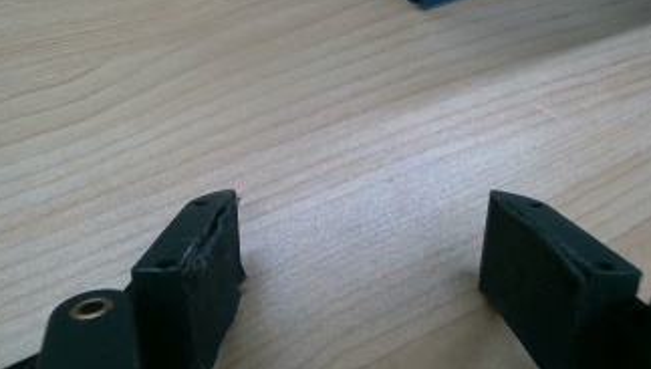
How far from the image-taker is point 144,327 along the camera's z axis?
0.207 feet

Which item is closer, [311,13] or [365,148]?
[365,148]

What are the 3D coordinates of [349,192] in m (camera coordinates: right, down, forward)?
(0.007, 0.002, 0.120)

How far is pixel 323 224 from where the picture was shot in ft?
0.376

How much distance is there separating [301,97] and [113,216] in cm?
6.5

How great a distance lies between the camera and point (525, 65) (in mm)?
146

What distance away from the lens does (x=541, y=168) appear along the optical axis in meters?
0.125

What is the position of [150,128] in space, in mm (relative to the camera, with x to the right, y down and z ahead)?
(-53, -17, 131)

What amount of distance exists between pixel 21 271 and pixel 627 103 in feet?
0.589

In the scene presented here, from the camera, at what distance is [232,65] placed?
0.476ft

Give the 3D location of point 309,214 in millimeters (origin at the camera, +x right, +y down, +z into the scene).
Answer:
(-4, 8, 116)

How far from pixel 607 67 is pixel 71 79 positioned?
0.176 metres

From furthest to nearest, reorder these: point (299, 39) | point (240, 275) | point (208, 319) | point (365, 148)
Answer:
point (299, 39) > point (365, 148) > point (240, 275) > point (208, 319)

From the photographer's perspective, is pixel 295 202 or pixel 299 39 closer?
pixel 295 202

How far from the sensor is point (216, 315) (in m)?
0.075

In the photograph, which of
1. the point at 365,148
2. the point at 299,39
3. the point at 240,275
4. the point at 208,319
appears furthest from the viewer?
the point at 299,39

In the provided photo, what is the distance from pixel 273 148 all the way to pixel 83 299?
0.074 meters

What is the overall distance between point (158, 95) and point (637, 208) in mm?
143

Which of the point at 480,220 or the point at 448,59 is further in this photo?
the point at 448,59

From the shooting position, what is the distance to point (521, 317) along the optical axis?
0.079 meters

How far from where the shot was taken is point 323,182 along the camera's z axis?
0.121 meters

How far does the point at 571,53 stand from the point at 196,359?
0.151 meters

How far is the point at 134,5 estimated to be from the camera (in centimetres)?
16.2
